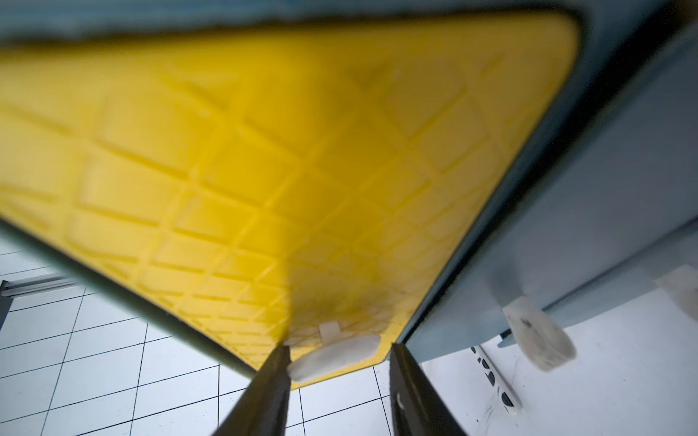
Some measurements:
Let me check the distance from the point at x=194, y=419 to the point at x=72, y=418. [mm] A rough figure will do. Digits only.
247
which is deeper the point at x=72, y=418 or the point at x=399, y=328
point at x=72, y=418
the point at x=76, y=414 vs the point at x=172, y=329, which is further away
point at x=76, y=414
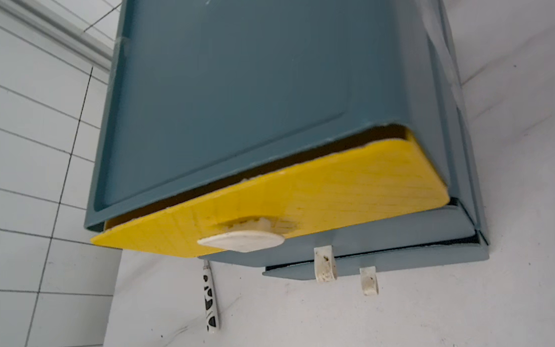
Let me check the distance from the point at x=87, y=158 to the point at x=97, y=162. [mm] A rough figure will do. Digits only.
488
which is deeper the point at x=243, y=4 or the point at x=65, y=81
point at x=65, y=81
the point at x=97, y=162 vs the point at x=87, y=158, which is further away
point at x=87, y=158
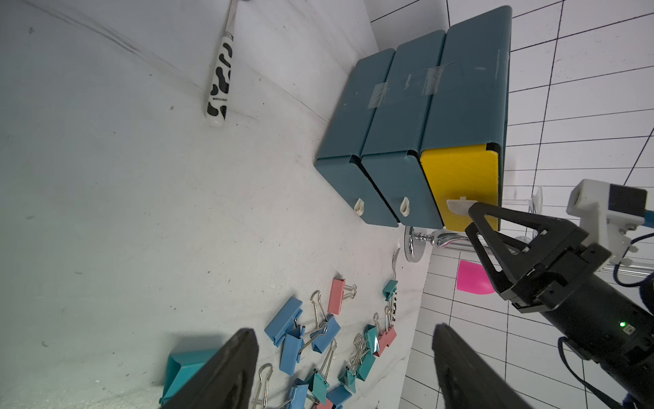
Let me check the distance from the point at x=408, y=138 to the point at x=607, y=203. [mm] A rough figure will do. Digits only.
186
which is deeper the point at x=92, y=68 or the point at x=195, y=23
point at x=195, y=23
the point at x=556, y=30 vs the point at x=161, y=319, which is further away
point at x=556, y=30
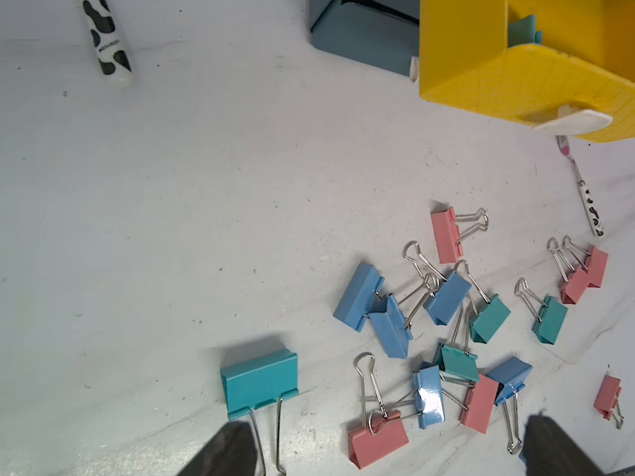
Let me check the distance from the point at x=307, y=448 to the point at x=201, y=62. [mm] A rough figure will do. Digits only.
294
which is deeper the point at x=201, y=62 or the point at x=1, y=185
point at x=201, y=62
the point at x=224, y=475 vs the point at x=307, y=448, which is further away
point at x=307, y=448
